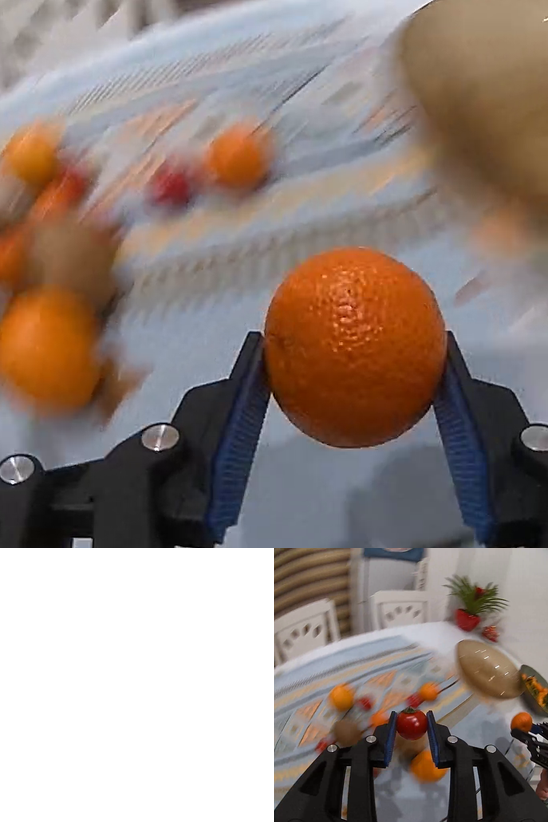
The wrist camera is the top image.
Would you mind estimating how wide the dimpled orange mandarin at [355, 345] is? approximately 0.039 metres
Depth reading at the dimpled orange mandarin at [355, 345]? approximately 0.095 metres
